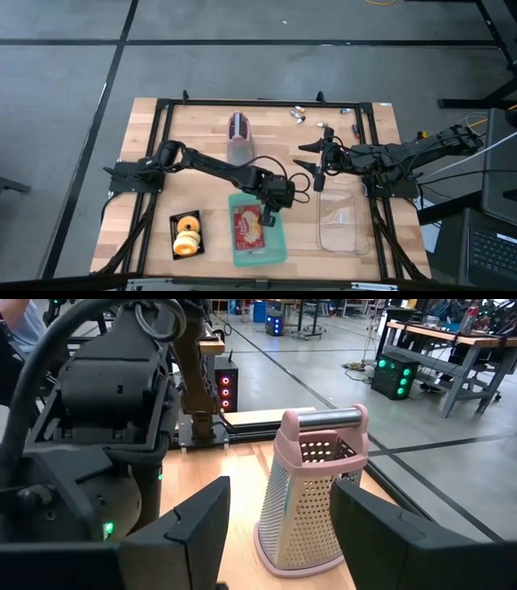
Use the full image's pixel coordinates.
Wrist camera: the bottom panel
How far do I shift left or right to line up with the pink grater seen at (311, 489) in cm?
right: 5.7
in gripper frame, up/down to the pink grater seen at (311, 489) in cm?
down: 11.4
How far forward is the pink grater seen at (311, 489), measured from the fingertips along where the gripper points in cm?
19.0
